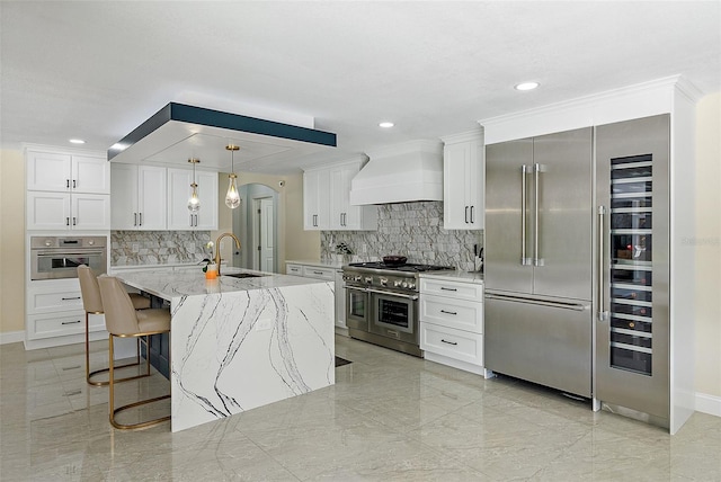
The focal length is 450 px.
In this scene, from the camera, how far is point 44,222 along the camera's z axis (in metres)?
5.25

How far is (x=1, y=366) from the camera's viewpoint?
4.52 m

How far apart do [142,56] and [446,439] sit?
9.92 feet

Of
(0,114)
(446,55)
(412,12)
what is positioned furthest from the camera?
(0,114)

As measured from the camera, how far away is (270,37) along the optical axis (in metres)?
2.35

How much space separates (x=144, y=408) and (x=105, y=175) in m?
3.42

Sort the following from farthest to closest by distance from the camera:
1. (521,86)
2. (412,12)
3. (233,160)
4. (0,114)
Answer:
(233,160)
(0,114)
(521,86)
(412,12)

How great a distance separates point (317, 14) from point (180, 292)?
7.29 ft

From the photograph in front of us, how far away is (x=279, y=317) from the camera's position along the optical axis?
3.65 m

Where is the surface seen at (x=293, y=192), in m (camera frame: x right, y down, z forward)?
(-1.18, -0.87, 7.86)

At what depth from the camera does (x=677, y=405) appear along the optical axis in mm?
3084

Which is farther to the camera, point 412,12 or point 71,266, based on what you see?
point 71,266

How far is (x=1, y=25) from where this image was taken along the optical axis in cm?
221

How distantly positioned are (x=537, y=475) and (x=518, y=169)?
7.80ft

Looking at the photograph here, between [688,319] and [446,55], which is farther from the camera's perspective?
[688,319]

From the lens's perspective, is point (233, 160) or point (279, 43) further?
point (233, 160)

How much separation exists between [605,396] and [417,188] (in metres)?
2.59

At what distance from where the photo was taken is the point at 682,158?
3127mm

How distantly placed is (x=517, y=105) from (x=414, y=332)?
252 cm

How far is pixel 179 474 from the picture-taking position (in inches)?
98.9

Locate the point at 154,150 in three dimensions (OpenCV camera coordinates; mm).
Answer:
(-1989, -877, 4309)

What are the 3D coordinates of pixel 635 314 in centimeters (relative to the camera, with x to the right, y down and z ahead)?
(197, 53, 319)

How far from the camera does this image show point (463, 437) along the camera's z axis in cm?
295
